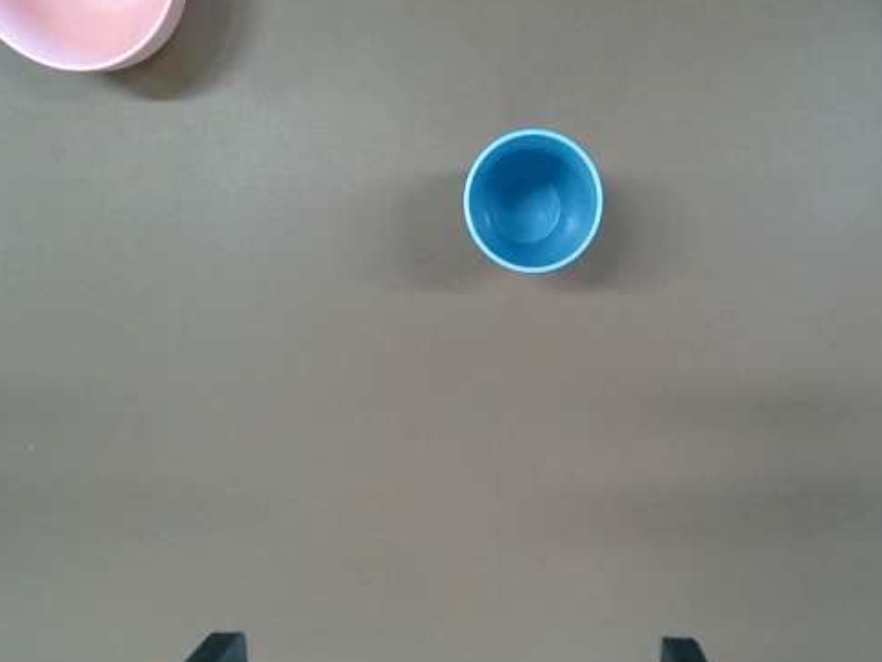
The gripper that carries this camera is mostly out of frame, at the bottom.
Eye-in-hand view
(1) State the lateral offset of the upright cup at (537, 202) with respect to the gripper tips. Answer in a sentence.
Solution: It comes to 3.6 cm right.
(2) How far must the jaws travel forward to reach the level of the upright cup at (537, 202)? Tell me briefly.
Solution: Roughly 35.3 cm ahead of the tips.
